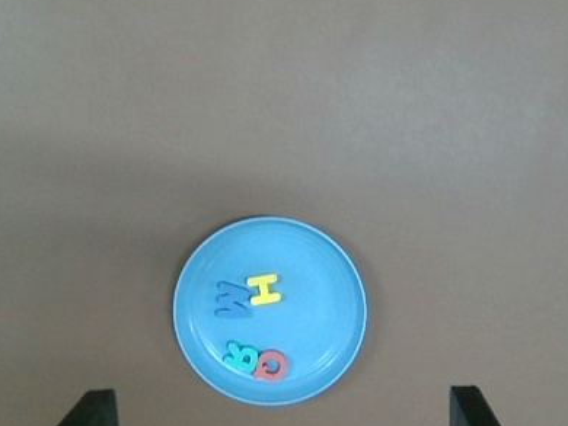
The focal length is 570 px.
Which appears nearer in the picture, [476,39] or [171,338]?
[476,39]

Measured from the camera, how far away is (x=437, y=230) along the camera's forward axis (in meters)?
0.58

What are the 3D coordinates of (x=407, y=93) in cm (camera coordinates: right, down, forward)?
(12.7, -12.3, 56.7)

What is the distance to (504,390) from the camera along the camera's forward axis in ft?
1.97

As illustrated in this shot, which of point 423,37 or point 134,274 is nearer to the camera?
point 423,37

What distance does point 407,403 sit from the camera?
2.001 feet

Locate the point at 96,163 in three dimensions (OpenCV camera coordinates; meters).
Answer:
(-0.193, -0.052, 0.596)

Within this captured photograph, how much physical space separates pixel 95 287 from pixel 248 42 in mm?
303

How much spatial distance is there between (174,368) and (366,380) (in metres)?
0.21

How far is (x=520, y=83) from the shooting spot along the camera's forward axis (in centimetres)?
55.8

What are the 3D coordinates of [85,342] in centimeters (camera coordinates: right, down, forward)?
(-21.1, 13.8, 62.2)

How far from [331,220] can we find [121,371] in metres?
0.28

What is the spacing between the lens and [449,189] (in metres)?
0.58

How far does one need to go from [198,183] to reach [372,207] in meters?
0.18

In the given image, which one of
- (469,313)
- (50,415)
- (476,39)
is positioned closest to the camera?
(476,39)

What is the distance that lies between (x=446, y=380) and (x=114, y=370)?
358 mm

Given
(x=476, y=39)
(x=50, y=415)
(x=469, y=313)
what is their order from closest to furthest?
(x=476, y=39)
(x=469, y=313)
(x=50, y=415)

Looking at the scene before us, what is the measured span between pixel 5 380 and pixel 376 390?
40.1 cm

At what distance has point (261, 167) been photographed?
0.59 metres

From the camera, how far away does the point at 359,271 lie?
594 mm

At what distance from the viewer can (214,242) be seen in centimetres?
57.9

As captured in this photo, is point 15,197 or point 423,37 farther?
point 15,197

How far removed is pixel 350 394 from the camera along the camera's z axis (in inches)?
24.11
